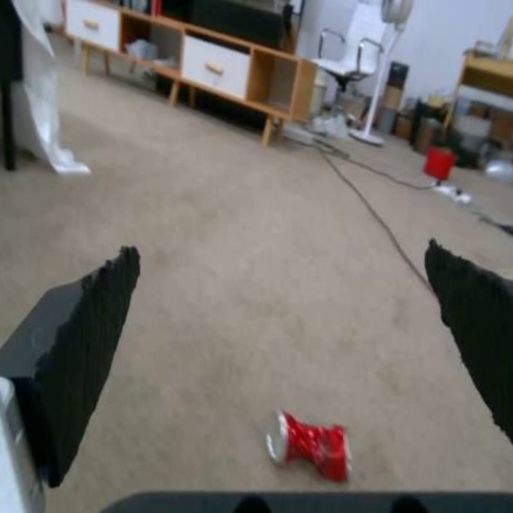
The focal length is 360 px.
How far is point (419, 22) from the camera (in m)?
4.17
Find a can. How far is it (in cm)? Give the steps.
Pixel: (310, 445)
Edges: (267, 436), (349, 456)
Size in pixels = sqrt((349 - 267)^2 + (456 - 436)^2) = 84 px
Physical size ≈ 11.4 cm
Depth = focal length * physical size / size in pixels = 360 * 11.4 / 84 = 48.9 cm
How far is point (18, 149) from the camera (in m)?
1.13
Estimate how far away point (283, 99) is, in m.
2.18
